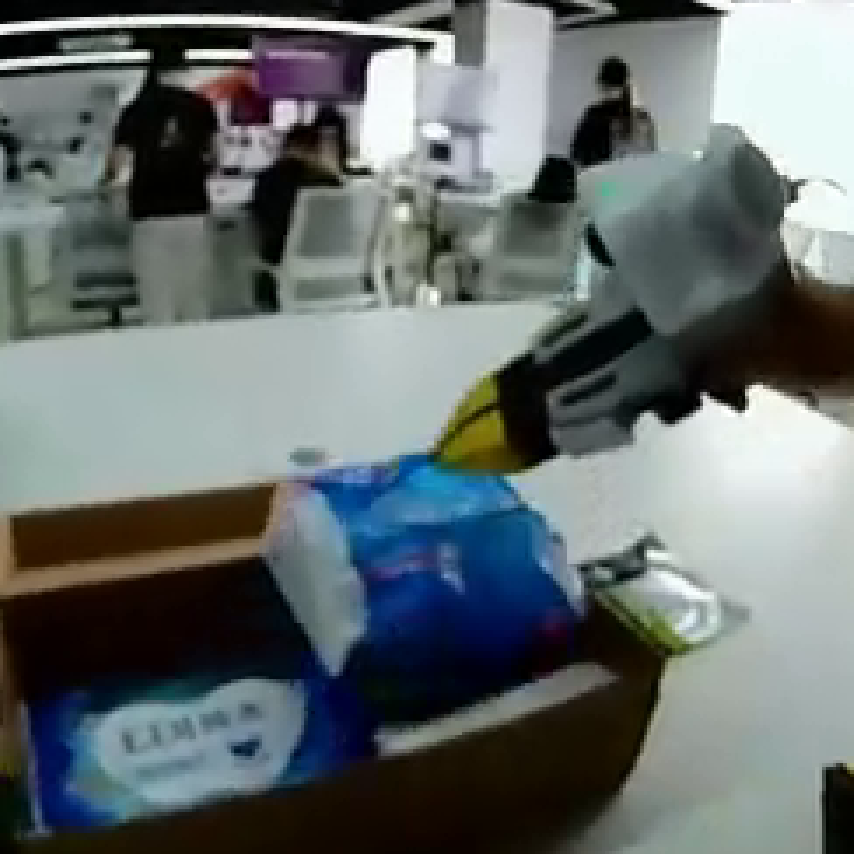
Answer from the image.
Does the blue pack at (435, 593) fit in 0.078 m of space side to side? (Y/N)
N.
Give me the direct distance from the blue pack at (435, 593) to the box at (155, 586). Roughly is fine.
0.15 m.
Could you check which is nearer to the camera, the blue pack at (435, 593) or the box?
The blue pack.
